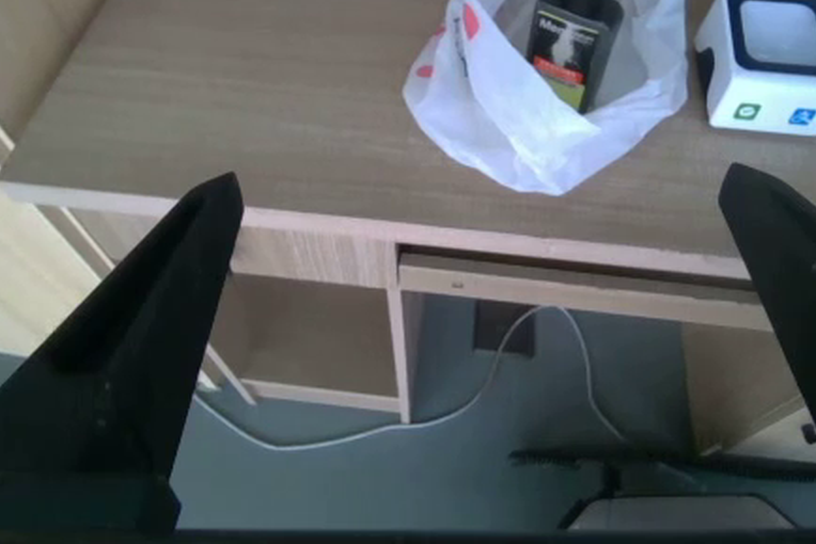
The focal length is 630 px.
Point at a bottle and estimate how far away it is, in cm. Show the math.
Position in the image: (578, 14)
Edge pixels: (535, 18), (612, 37)
Size in the image = √((612 − 535)² + (37 − 18)²) = 79 px
Physical size ≈ 5.7 cm
Depth = focal length × physical size / size in the image = 630 × 5.7 / 79 = 45.5 cm
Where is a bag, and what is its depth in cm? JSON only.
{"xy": [489, 112], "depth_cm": 44.9}
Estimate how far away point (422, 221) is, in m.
0.459
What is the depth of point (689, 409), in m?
1.057
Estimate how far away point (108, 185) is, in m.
0.474
